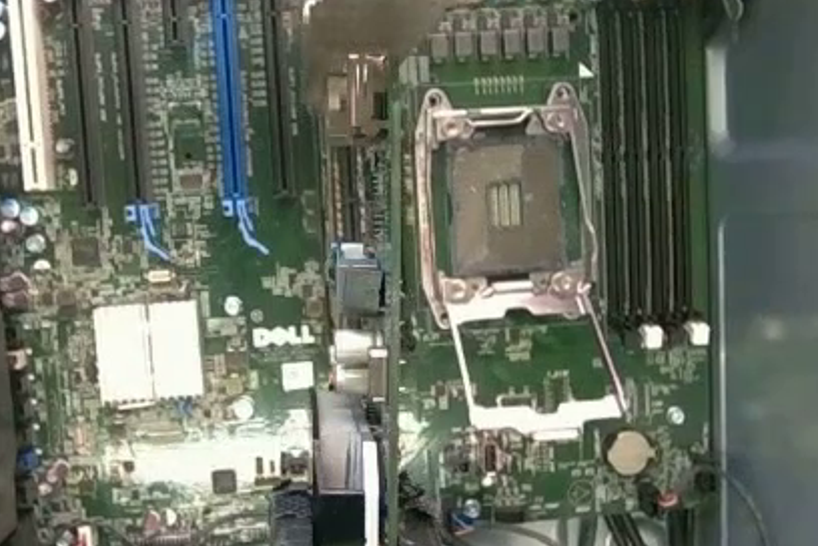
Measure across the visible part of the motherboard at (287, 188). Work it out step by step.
True size: about 30.3 cm
Opposite edges: (1, 211), (702, 155)
Apparent size = sqrt((702 - 1)^2 + (211 - 155)^2) = 703 px
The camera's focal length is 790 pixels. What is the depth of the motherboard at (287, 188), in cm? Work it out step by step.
Distance from the camera = focal length * true size / apparent size = 790 * 30.3 / 703 = 34.0 cm
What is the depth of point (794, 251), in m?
0.293
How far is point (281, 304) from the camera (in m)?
0.344
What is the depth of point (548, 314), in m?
0.348
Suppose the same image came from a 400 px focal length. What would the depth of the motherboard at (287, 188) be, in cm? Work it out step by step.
Distance from the camera = focal length * true size / apparent size = 400 * 30.3 / 703 = 17.2 cm
